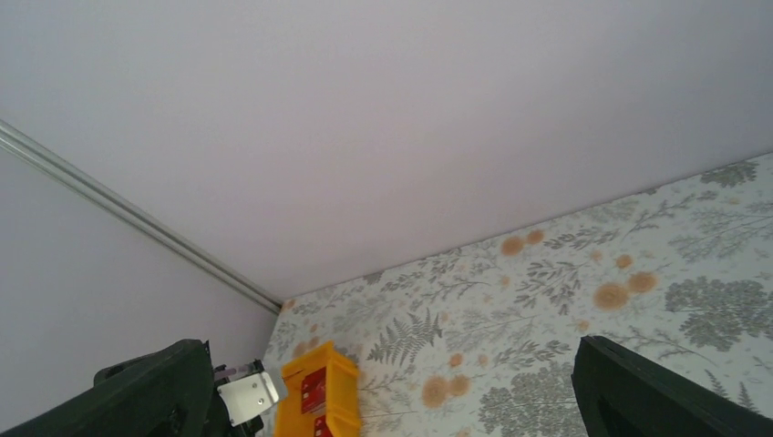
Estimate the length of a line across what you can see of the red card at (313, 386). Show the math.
Real size ≈ 6.4 cm
Endpoints: (312, 411), (314, 372)
Size in the image = √((314 - 312)² + (411 - 372)²) = 39 px
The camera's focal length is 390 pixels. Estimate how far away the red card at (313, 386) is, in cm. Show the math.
Depth = focal length · real size / size in the image = 390 · 6.4 / 39 = 64.0 cm
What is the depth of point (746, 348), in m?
0.39
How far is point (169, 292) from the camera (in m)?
0.82
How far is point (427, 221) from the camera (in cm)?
69.6
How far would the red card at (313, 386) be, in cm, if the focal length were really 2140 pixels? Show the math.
Depth = focal length · real size / size in the image = 2140 · 6.4 / 39 = 351.2 cm
